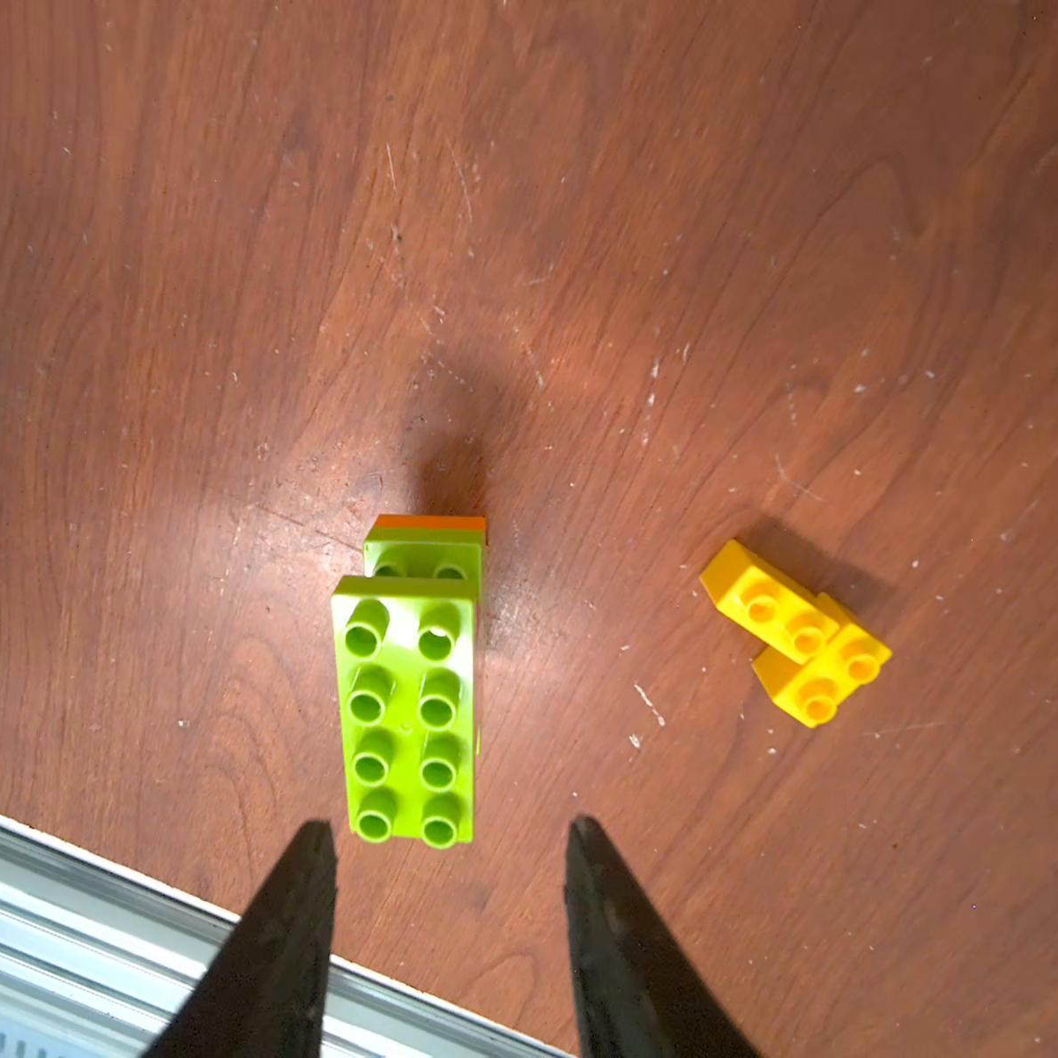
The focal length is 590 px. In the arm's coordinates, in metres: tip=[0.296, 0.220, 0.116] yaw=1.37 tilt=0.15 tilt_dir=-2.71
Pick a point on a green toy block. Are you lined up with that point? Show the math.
Green toy block: at (410, 713)
Going straight down, the gripper lands at: (476, 686)
Error right in the image: about -0.015 m
Error up in the image: about -0.007 m
Image right, in the arm's axes = (cos(yaw), sin(yaw)) = (cos(1.37), sin(1.37)) = (0.199, 0.980)
Image up, in the arm's axes = (-sin(yaw), cos(yaw)) = (-0.980, 0.199)
Move = error right * image right + error up * image up = -0.015 * (0.199, 0.980) + (-0.007) * (-0.980, 0.199) = (0.004, -0.016) m
New position = tip + move = (0.296, 0.220) + (0.004, -0.016) = (0.300, 0.204) m
Distance to move = sqrt(0.004^2 + (-0.016)^2) = 0.016 m
Lined up (within 0.02 m)? 0.016 < 0.02, so yes
